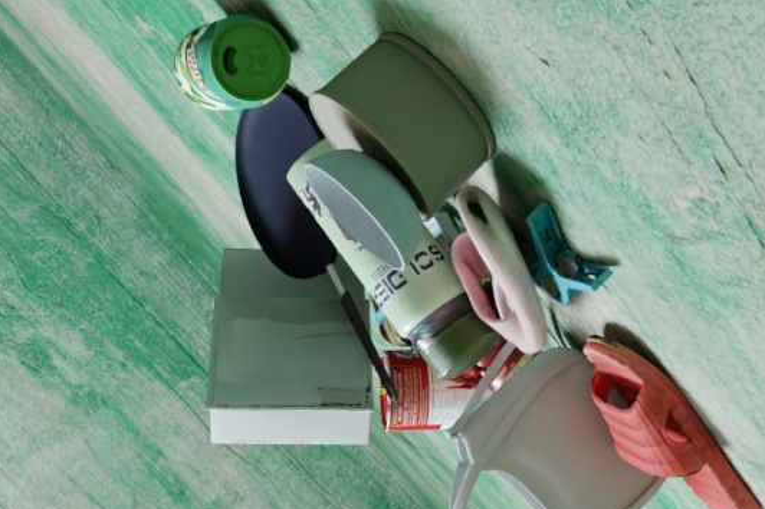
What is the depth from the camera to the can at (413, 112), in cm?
99.3
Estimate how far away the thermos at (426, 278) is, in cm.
115.8
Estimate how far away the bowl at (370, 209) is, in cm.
97.6
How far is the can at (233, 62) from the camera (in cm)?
123.1
